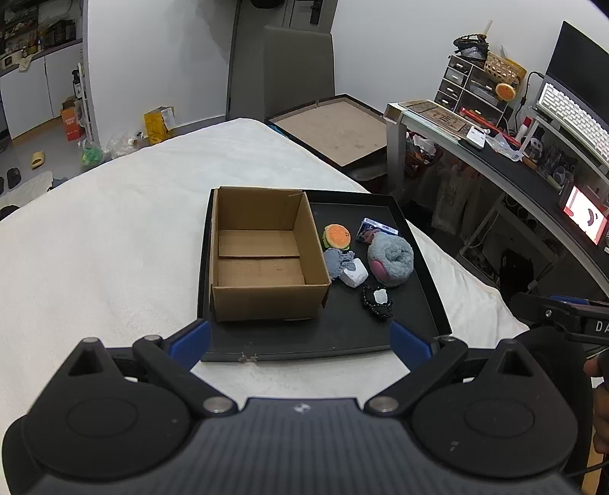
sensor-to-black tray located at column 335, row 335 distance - 42.5 cm
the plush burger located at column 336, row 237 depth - 52.1 cm
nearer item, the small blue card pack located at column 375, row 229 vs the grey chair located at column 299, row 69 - the small blue card pack
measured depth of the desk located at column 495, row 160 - 48.8 cm
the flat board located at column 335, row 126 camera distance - 91.6 cm
